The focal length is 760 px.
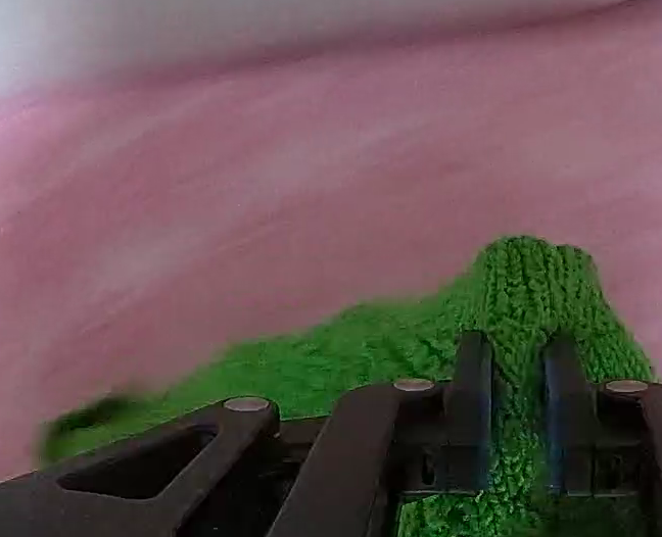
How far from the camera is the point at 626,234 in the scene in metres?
0.332

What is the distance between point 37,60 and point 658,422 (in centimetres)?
61.7

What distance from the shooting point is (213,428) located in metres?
0.092

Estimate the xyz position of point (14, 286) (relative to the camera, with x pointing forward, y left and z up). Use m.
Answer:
(0.442, 0.197, -0.016)

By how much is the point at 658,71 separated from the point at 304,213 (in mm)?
215

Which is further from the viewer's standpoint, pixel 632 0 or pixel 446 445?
pixel 632 0

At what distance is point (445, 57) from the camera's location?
45.3cm

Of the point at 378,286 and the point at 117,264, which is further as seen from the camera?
the point at 117,264

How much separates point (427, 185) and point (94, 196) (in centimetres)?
21.8

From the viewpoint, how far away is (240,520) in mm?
79

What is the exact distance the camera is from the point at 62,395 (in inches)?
14.89

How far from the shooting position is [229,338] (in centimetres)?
36.8

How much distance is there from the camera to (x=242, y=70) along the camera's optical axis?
0.505 meters

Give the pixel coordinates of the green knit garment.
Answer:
(511,305)

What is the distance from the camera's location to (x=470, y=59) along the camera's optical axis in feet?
1.466

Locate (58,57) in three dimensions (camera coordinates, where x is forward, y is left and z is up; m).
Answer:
(0.589, 0.233, 0.163)

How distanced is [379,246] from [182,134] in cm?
17.8

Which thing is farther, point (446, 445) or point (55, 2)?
point (55, 2)
